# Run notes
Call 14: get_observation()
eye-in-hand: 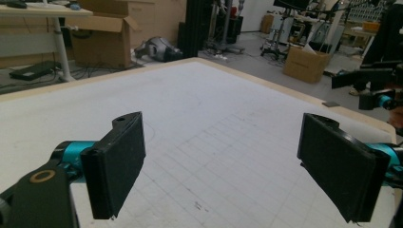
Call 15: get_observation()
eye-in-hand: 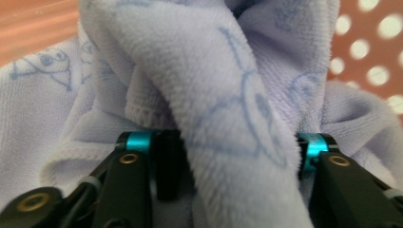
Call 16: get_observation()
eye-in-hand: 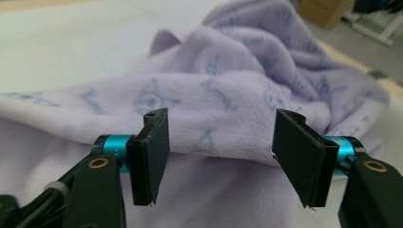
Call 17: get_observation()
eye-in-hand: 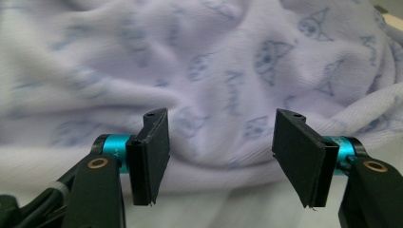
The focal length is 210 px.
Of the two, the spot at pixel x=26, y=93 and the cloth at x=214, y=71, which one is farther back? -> The cloth at x=214, y=71
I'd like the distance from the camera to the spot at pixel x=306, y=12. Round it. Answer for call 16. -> 8 feet
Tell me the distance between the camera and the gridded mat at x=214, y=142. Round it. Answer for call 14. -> 1 foot
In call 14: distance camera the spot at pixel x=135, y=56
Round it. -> 8 feet
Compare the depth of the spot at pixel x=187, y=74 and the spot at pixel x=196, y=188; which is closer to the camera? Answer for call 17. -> The spot at pixel x=196, y=188
